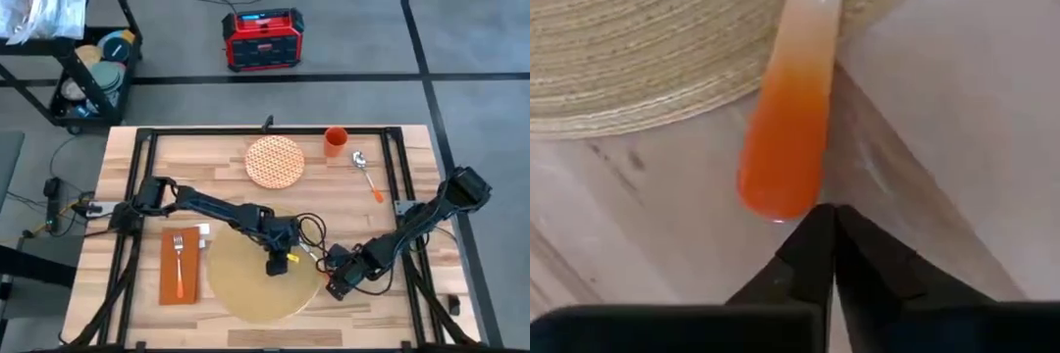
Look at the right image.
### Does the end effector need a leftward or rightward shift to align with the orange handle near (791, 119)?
Left.

